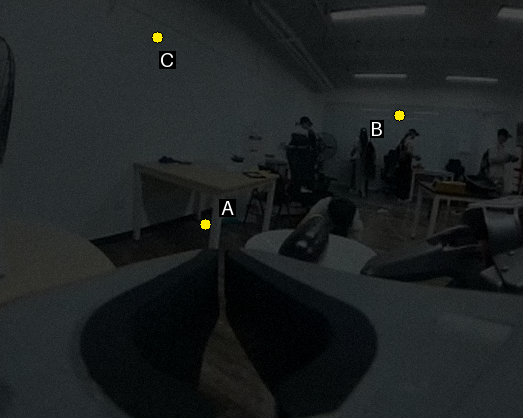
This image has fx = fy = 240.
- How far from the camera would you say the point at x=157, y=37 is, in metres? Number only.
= 1.69
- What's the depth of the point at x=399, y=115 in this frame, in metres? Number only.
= 5.75
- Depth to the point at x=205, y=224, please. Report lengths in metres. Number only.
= 2.94
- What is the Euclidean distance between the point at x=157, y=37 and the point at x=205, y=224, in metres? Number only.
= 2.20
